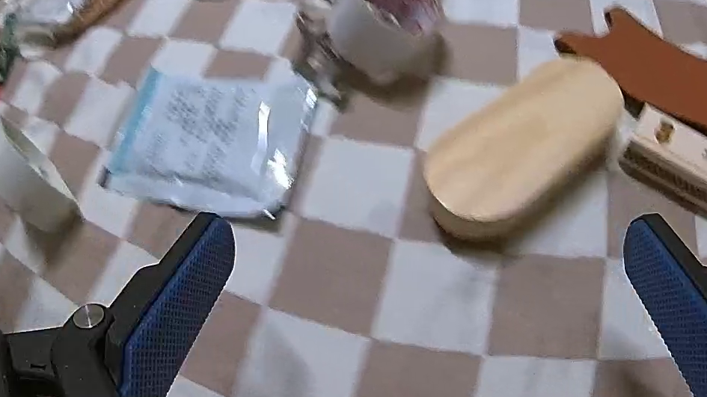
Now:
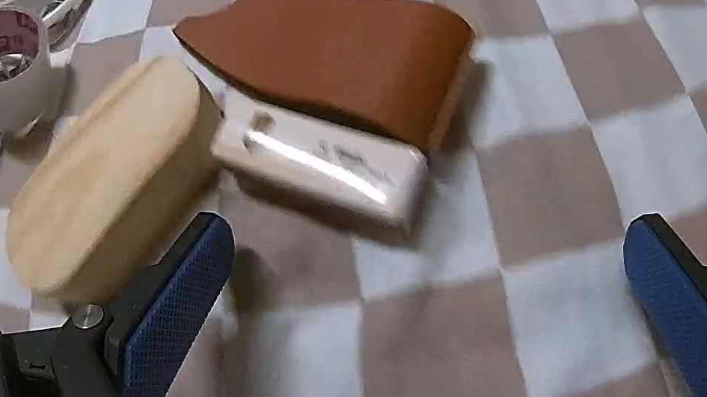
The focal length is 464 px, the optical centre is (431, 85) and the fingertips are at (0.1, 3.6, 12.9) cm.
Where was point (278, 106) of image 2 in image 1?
[674, 118]
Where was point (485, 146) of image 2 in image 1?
out of view
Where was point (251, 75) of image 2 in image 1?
[637, 90]
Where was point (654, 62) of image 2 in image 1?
out of view
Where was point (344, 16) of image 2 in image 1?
[692, 67]
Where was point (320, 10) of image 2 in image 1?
[673, 57]
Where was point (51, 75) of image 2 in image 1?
[426, 38]
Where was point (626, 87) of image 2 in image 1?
out of view
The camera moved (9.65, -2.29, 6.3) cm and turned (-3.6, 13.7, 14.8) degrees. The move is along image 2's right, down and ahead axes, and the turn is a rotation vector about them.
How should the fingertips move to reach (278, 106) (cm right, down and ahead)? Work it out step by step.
In image 1: (674, 118)
Lens distortion: too large to triangulate
Depth ≈ 13.4 cm
Right of the camera ≈ -4.6 cm
Down from the camera ≈ 0.6 cm
From the fingertips = (right, down, depth) − fingertips = (-4.6, 0.6, 13.4) − (0.1, 3.6, 12.9) = (-4.7, -3.0, 0.5) cm
Is that point where the fingertips would close? no
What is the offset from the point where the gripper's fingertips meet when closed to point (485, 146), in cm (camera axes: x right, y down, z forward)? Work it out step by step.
In image 1: out of view, so can't triangulate
Depth ≈ 13.7 cm
Right of the camera = (x − centre x) × depth / focal length = (485 − 431) × 13.7 / 464 = 1.6 cm
Down from the camera = (y − centre y) × depth / focal length = (146 − 85) × 13.7 / 464 = 1.8 cm
From the fingertips = (right, down, depth) − fingertips = (1.6, 1.8, 13.7) − (0.1, 3.6, 12.9) = (1.5, -1.8, 0.8) cm
Is that point where the fingertips would close? maybe
